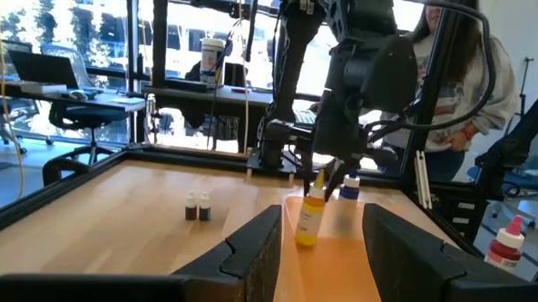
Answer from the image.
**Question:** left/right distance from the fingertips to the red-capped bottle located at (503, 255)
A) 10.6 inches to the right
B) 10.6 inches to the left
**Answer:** A)

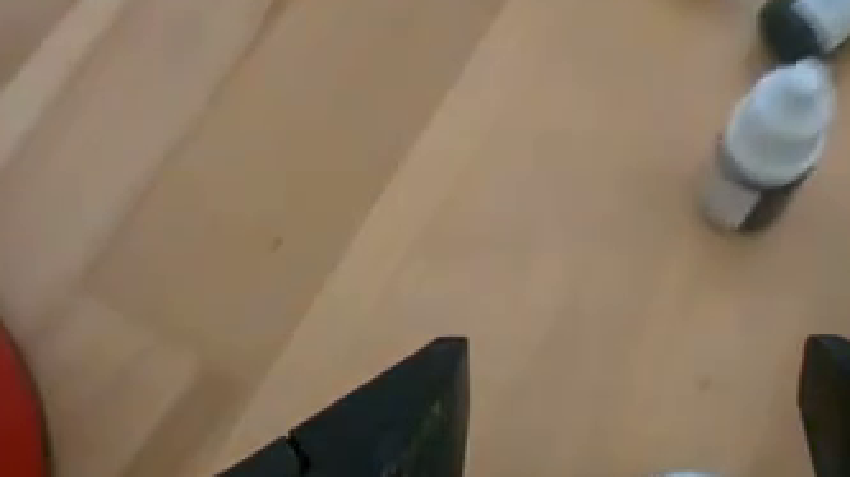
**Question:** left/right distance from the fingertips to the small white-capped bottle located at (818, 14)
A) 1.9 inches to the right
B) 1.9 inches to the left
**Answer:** A)

